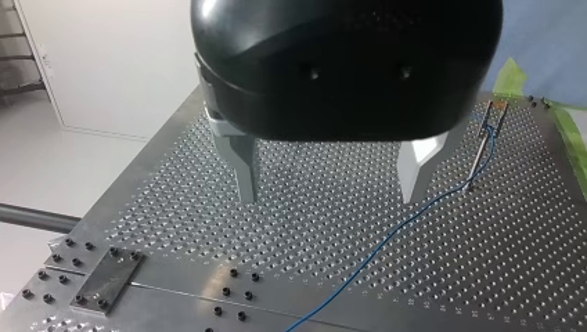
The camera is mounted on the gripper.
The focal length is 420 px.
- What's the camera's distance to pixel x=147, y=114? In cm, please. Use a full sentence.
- Pixel x=147, y=114 lies at roughly 194.0 cm from the camera.
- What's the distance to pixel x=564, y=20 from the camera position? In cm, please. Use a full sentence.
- The depth at pixel x=564, y=20 is 99.1 cm.
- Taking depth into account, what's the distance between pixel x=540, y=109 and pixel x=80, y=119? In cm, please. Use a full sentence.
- The actual distance between pixel x=540, y=109 and pixel x=80, y=119 is close to 195.4 cm.
